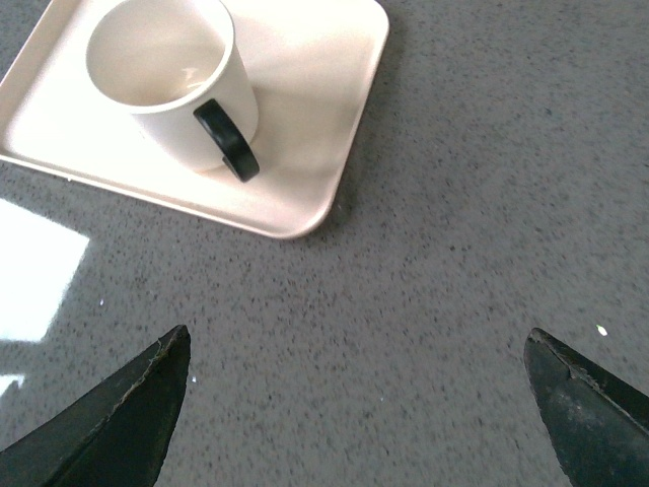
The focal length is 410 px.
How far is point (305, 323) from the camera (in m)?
0.27
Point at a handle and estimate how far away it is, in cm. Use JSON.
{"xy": [213, 117], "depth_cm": 23.6}
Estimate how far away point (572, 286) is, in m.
0.27
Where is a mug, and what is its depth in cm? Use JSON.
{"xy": [163, 60], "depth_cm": 28.9}
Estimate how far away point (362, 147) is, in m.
0.31
